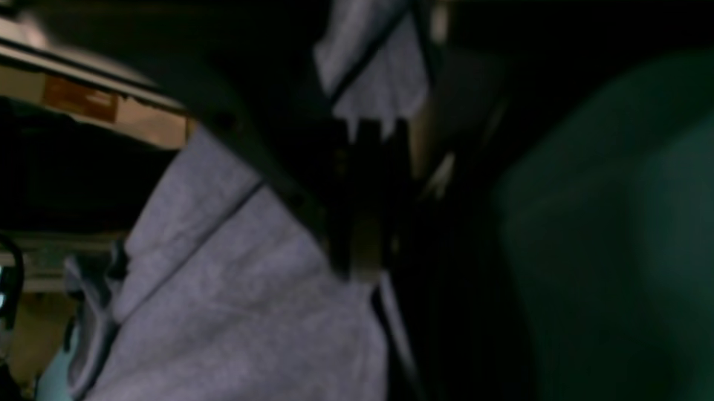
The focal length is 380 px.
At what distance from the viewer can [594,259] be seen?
0.281 ft

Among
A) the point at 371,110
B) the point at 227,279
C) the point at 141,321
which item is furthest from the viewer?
the point at 141,321

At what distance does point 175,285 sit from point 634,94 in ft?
1.003

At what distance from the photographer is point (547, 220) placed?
95 mm

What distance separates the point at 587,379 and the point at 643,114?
0.060 m

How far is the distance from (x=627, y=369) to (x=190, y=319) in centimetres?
25.2

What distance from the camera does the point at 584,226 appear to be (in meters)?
0.089

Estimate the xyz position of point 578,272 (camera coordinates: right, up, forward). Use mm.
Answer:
(52, -17, 87)

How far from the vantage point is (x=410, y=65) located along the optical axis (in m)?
0.144

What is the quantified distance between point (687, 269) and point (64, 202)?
932mm

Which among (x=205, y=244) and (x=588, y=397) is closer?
(x=588, y=397)

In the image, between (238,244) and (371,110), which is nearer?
(371,110)

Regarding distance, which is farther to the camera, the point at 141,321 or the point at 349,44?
the point at 141,321

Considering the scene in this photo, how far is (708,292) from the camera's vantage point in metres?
0.071

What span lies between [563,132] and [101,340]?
1.581ft

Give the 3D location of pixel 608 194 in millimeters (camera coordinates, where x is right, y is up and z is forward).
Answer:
(57, 1, 86)

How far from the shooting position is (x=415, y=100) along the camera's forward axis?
0.135m

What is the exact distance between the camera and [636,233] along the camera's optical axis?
84 millimetres

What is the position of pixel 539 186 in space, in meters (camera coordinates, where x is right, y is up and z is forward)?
(0.048, 0.004, 0.098)

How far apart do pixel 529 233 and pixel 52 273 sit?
963 millimetres

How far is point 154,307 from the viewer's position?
33.2 cm

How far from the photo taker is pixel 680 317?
74 mm

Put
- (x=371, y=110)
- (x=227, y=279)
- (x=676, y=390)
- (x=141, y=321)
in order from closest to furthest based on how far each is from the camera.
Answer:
(x=676, y=390)
(x=371, y=110)
(x=227, y=279)
(x=141, y=321)
